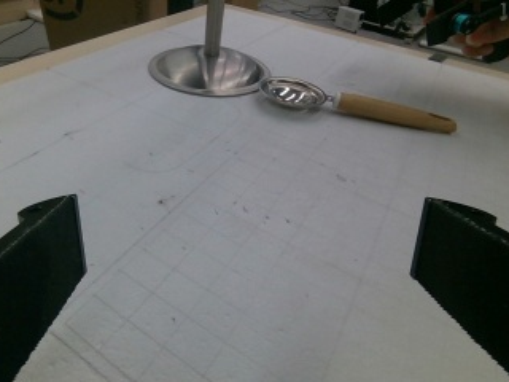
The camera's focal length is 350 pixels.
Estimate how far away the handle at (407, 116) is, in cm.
35.6
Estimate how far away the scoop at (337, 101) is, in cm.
35.5
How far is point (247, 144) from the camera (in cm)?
30.7
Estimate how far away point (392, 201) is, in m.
0.264
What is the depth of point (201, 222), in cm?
23.1
